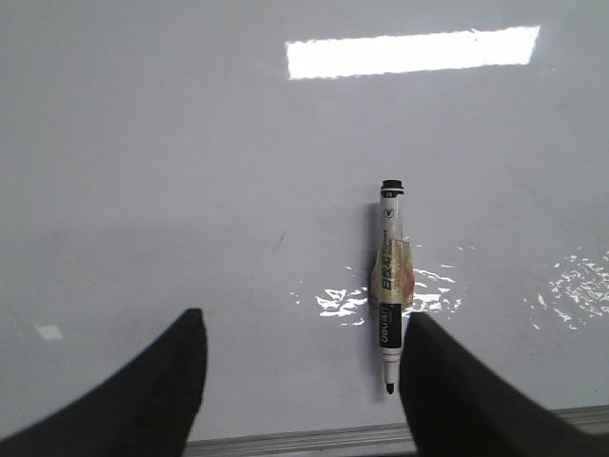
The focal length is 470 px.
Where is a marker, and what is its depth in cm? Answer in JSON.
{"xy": [392, 252], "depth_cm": 30.7}
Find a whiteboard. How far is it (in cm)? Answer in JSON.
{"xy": [178, 176], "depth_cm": 33.2}
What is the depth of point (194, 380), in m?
0.100
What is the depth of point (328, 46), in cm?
35.4
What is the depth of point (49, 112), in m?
0.332
